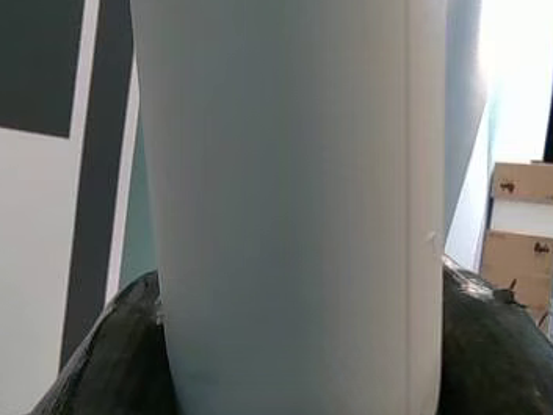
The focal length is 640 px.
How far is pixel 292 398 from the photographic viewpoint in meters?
0.061

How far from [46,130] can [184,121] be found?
73.7cm

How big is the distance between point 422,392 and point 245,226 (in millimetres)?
24

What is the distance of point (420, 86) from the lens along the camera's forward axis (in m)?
0.061

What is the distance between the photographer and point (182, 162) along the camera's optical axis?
61 millimetres

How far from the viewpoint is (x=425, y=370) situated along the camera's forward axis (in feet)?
0.210

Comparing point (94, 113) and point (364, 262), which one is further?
point (94, 113)

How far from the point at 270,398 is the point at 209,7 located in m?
0.037

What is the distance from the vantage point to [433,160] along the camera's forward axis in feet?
0.205

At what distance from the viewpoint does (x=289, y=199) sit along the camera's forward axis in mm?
58

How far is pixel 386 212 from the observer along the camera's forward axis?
5.9 cm

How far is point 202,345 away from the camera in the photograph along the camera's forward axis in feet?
0.206

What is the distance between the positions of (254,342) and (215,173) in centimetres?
1.6

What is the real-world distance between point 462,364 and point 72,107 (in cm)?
76.8

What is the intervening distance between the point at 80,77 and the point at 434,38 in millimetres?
770

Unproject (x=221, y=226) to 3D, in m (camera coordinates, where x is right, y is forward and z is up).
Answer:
(-0.005, 0.060, -0.002)

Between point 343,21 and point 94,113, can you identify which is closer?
point 343,21

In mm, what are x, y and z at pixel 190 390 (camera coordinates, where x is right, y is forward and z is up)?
(-9, 65, -19)

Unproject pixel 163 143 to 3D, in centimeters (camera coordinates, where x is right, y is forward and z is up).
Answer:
(-1.1, 6.2, 0.6)

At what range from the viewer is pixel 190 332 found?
6.4cm
